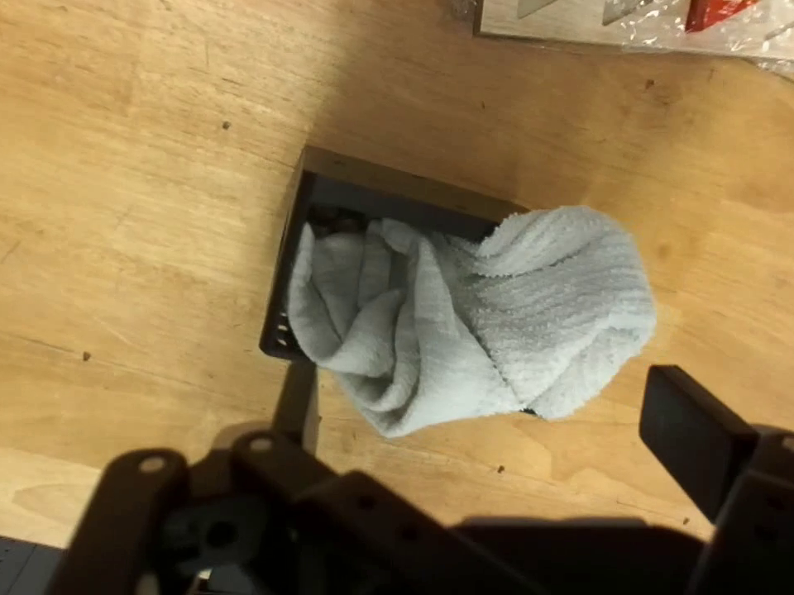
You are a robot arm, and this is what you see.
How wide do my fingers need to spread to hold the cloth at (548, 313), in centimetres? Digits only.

7.2

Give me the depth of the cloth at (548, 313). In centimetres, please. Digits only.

23.6

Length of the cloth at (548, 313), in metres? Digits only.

0.142

